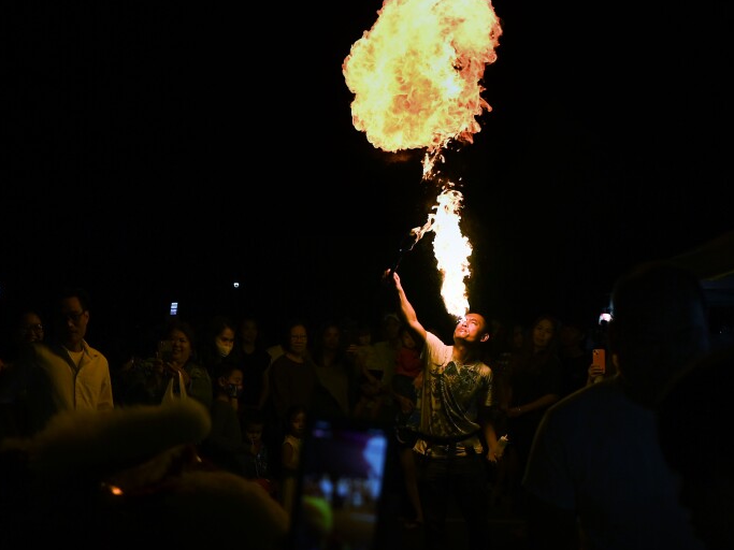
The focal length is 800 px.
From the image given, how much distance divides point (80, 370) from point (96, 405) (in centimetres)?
31

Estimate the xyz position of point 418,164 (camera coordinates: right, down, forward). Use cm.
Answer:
(61, -130, 946)

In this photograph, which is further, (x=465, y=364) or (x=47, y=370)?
(x=465, y=364)

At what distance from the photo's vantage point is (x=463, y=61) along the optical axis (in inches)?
371

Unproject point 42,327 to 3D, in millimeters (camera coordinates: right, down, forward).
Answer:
(-3168, 508, 7887)

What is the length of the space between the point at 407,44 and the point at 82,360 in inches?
212

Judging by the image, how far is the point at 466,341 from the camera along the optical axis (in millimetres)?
6994

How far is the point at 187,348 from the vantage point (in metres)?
7.30

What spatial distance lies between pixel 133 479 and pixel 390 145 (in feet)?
23.5

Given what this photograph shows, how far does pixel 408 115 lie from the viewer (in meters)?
8.94

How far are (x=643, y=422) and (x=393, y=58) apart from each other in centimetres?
714

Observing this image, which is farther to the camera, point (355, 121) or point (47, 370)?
point (355, 121)

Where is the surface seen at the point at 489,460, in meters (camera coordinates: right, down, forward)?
(1.13, 1.71, 7.41)

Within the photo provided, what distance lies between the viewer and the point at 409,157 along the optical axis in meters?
9.15

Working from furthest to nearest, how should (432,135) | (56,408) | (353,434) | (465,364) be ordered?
(432,135), (465,364), (56,408), (353,434)

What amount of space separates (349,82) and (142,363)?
13.2 feet

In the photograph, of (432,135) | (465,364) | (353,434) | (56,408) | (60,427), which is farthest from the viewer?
(432,135)

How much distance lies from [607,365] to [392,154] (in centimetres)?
342

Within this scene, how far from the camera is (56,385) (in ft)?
18.7

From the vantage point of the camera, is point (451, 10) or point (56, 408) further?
point (451, 10)

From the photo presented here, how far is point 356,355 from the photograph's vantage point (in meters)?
10.8

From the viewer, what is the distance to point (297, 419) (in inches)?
308

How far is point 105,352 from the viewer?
14.2 meters
